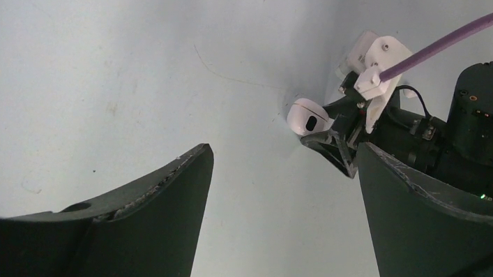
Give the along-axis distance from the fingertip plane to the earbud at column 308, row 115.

The earbud at column 308, row 115 is 16.2 centimetres ahead.

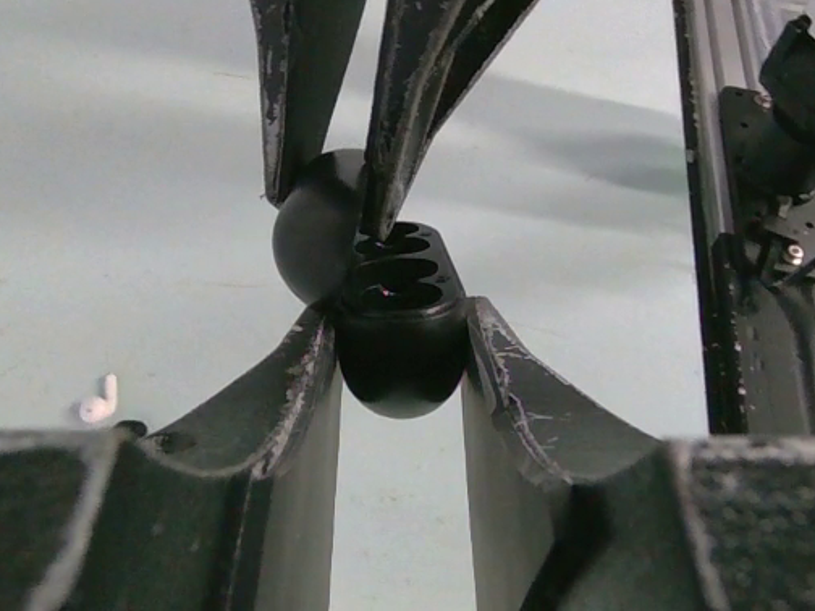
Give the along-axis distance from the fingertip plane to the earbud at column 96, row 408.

The earbud at column 96, row 408 is 9.5 centimetres ahead.

